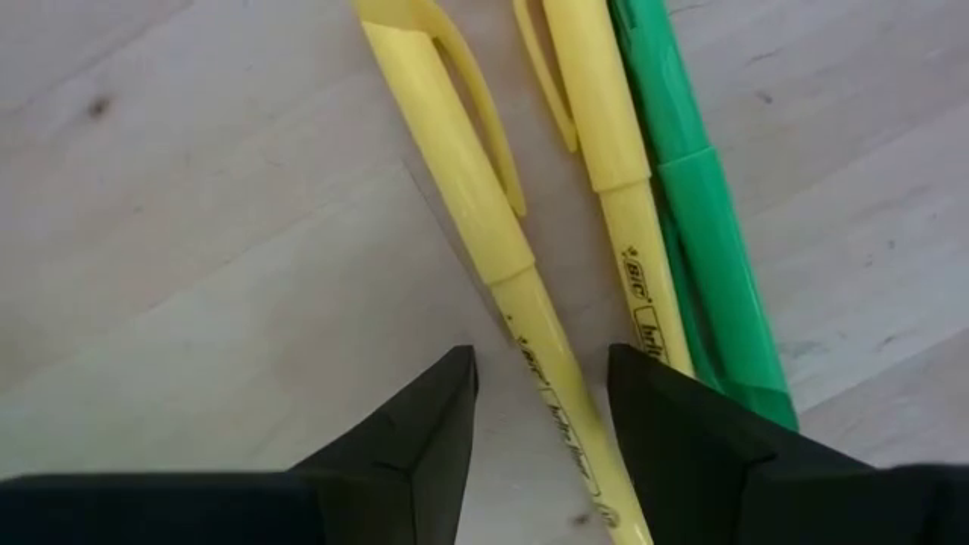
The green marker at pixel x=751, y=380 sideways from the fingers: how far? 3.9cm right
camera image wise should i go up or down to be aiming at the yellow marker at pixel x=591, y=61 up
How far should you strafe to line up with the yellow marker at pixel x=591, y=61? 0.7cm right
